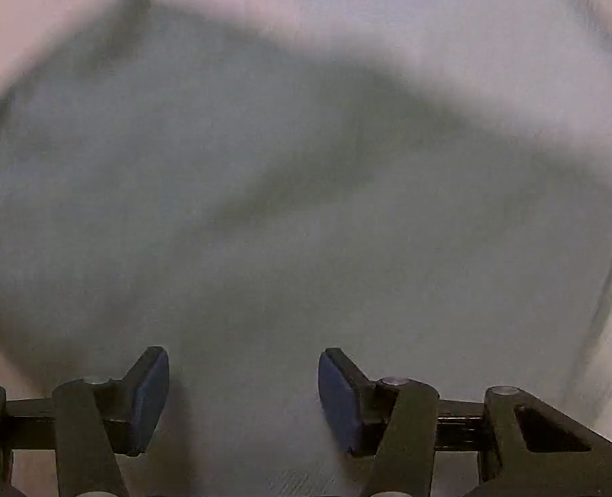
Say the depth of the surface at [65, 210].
about 23.3 cm
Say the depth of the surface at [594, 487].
about 5.8 cm
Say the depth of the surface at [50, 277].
about 22.0 cm
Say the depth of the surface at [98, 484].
about 5.9 cm
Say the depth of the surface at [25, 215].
about 23.1 cm
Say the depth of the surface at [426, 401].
about 9.1 cm
